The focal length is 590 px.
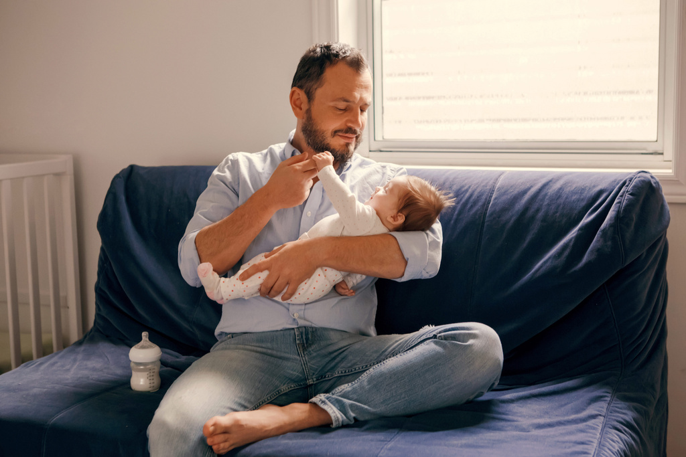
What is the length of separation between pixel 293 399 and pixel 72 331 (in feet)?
5.14

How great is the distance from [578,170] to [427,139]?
59 centimetres

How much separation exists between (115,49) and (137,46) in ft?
0.36

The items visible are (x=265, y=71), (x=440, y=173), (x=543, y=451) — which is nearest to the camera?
(x=543, y=451)

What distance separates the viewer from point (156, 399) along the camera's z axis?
1.54m

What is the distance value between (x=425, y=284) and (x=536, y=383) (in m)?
0.40

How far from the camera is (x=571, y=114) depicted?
6.83ft

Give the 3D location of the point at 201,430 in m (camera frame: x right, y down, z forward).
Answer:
(-0.29, 0.42, 1.22)

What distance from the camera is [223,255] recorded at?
150 cm

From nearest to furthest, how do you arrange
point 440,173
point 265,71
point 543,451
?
point 543,451 → point 440,173 → point 265,71

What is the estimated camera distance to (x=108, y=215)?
6.61ft

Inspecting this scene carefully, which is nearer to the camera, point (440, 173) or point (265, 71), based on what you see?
point (440, 173)

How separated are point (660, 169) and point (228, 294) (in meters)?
1.42

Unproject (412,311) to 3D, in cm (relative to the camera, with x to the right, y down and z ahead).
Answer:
(20, 24, 171)

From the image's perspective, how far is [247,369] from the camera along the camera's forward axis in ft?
4.60

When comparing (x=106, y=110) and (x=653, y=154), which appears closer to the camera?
(x=653, y=154)

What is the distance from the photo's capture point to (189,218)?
1.96m

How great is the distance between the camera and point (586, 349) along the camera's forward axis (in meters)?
1.53

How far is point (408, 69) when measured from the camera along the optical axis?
2273 mm

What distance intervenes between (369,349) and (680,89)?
1209 mm

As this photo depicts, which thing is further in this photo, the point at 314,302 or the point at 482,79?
the point at 482,79

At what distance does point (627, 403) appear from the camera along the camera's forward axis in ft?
4.48

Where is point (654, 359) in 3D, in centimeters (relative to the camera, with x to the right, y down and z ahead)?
(80, 34, 151)
